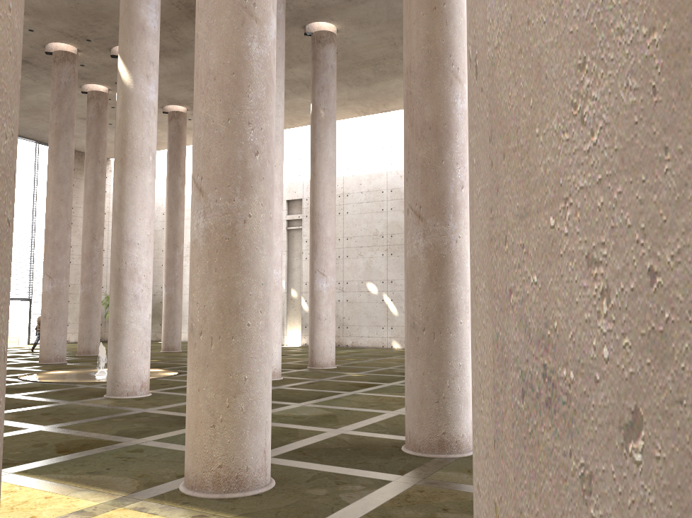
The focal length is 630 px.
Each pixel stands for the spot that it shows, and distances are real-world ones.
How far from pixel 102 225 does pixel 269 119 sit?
66.7ft

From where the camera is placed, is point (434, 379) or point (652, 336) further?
point (434, 379)

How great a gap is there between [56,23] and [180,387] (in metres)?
12.7

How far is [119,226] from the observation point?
12.3 m

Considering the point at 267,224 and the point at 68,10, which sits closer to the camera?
the point at 267,224

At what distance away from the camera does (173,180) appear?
26.8 meters

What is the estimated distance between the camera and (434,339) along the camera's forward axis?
721 centimetres

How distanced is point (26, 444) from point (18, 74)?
23.9 ft

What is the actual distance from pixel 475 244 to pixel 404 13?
7196mm

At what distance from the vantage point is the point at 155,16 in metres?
12.9

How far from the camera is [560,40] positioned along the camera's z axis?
1158mm

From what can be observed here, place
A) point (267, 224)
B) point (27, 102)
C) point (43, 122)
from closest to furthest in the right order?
point (267, 224) < point (27, 102) < point (43, 122)

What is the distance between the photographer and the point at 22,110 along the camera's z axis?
1094 inches

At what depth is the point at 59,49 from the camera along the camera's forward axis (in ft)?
69.2

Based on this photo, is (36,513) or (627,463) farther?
(36,513)

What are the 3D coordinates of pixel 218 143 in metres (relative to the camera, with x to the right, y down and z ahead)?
(-1.18, -1.07, 5.82)

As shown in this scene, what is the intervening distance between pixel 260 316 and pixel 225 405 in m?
0.86

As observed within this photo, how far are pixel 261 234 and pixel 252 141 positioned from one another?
880 mm

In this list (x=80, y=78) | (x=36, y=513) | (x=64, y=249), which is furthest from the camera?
(x=80, y=78)

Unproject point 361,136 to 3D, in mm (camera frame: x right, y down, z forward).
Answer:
(730, -5905, 30106)

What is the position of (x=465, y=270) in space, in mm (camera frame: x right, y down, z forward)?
(1419, 134, 7411)

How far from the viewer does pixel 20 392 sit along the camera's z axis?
12.8 m

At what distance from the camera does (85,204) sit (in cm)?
2427
